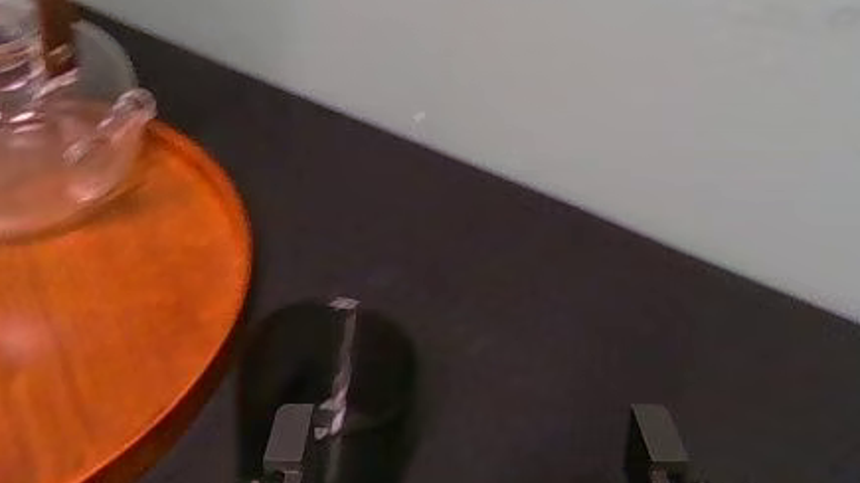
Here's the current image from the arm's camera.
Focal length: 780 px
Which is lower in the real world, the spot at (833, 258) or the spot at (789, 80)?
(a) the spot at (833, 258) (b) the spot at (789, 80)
(a)
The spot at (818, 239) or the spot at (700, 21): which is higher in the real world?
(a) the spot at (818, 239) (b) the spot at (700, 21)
(b)
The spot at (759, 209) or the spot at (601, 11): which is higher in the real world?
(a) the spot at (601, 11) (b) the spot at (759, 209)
(a)
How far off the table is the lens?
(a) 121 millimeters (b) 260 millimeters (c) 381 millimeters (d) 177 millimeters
(b)
